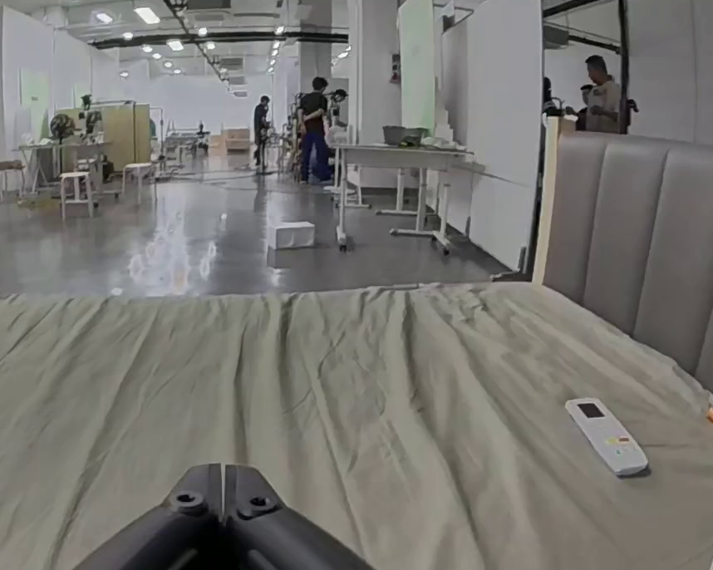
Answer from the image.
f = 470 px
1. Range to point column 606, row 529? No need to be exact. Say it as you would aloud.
thirty-eight centimetres
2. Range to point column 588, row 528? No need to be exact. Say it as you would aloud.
thirty-nine centimetres
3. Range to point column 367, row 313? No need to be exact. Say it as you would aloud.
eighty-six centimetres
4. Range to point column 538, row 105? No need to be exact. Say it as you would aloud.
two hundred forty-three centimetres
